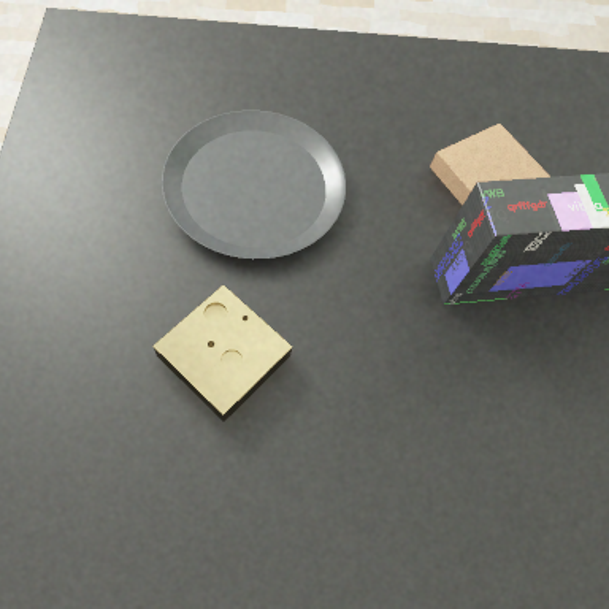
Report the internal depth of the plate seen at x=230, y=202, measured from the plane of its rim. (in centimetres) about 1.1 centimeters
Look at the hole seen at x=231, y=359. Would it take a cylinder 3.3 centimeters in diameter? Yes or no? no
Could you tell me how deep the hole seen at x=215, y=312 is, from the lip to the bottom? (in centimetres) about 0.6 centimeters
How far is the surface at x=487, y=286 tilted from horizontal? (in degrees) about 90 deg
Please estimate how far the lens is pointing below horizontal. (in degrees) about 63 deg
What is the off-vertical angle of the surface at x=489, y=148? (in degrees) about 90 deg
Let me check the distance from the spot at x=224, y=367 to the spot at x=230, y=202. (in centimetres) about 18.5 centimeters
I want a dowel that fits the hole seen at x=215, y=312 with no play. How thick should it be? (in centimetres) about 2.1 centimeters
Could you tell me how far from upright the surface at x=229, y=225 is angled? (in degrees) about 90 deg
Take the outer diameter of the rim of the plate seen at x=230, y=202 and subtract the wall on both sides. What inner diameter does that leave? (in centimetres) about 18.6 centimeters
